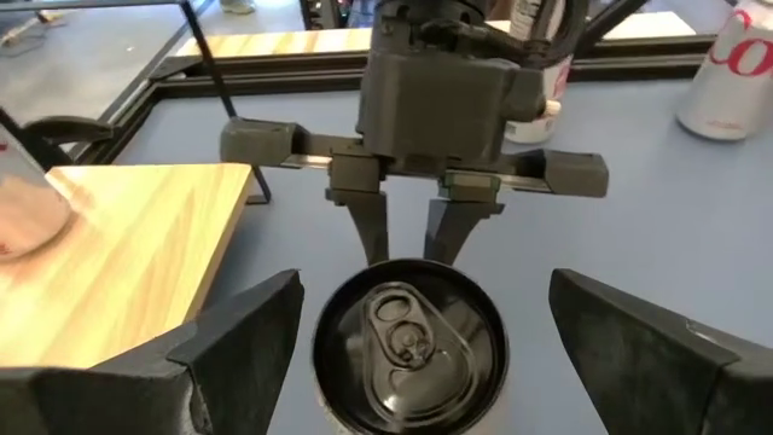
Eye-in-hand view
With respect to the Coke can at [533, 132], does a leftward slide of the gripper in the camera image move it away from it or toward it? away from it
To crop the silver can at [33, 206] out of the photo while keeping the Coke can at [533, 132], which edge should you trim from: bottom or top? bottom
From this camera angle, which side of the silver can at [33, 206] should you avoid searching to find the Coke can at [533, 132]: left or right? left
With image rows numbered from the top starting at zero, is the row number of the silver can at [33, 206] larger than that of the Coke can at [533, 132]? yes
